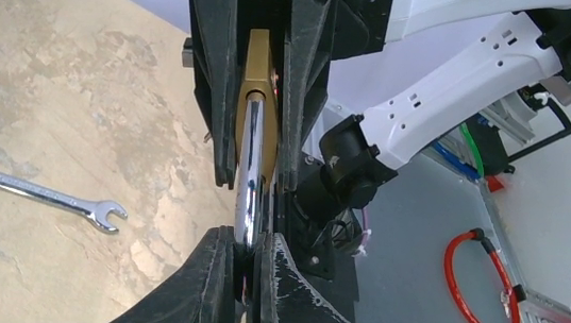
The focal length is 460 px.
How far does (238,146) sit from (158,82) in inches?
17.98

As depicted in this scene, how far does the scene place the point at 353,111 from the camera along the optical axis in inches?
35.06

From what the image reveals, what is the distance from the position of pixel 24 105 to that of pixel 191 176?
19.0 centimetres

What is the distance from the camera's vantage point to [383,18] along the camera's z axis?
1.106 ft

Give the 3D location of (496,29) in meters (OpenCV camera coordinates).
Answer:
(0.207, -0.130, 0.456)

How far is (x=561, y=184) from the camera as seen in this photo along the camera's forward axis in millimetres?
2719

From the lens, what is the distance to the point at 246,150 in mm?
158

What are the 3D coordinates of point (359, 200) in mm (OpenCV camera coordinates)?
(88, 46, 549)

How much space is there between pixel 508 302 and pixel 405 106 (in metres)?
0.501

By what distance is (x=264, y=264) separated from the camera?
0.106m

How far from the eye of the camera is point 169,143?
54.5cm

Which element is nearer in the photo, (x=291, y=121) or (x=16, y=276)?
(x=291, y=121)

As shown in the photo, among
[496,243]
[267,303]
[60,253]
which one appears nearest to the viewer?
[267,303]

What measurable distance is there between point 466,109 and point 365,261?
0.262m

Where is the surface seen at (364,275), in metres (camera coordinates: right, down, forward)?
(0.105, 0.153, 0.618)

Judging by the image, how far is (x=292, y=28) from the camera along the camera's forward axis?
18.9cm

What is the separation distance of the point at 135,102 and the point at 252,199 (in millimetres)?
451

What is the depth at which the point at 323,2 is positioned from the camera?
193mm

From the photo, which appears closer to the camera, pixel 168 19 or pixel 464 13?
pixel 464 13

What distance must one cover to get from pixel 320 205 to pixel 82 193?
280 mm

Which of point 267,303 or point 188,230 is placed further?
point 188,230

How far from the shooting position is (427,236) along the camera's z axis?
30.84 inches

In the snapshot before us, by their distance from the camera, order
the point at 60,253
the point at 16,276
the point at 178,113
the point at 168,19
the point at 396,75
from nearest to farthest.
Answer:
1. the point at 16,276
2. the point at 60,253
3. the point at 178,113
4. the point at 168,19
5. the point at 396,75
